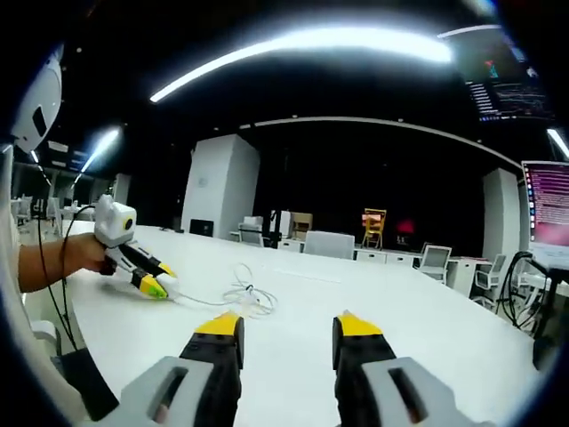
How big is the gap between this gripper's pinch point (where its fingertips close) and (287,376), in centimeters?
9.7

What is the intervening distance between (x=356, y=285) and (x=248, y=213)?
10.761 feet

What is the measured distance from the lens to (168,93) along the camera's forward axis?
1.684 meters

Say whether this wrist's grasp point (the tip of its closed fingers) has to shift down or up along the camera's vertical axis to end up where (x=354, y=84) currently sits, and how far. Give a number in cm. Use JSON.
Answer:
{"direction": "up", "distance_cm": 179.8}

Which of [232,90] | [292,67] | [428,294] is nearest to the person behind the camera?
[428,294]

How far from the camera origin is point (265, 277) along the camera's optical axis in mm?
541

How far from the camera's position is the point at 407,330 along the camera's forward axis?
0.766ft

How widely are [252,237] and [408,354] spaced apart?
2.688 m

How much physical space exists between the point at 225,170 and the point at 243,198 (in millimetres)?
695

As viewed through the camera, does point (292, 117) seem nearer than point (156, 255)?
No

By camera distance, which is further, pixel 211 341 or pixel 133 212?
pixel 133 212

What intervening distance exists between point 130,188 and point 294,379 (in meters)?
5.608

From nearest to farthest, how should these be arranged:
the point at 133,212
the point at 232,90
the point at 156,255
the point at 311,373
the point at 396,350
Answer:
the point at 311,373
the point at 396,350
the point at 133,212
the point at 156,255
the point at 232,90

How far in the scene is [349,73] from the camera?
1571 millimetres

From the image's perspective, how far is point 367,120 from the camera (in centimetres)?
219.9

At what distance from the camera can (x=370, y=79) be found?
1.578 m

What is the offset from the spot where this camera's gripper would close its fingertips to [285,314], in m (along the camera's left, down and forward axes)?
(0.013, 0.100, 0.174)

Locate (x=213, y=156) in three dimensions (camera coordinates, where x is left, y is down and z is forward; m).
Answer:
(1.284, -1.222, 2.985)

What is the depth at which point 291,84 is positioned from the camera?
6.278ft

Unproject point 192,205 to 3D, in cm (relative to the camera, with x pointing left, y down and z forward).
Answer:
(164.6, -35.5, 299.0)

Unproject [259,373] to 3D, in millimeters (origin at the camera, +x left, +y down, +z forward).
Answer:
(27, 147, 143)

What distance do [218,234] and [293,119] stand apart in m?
2.136

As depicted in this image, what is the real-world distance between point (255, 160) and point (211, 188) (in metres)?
1.181

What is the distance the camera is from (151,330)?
0.161 metres

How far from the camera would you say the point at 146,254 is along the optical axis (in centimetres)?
28.8

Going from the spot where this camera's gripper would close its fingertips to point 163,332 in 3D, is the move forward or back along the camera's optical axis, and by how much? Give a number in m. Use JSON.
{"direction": "forward", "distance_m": 0.040}
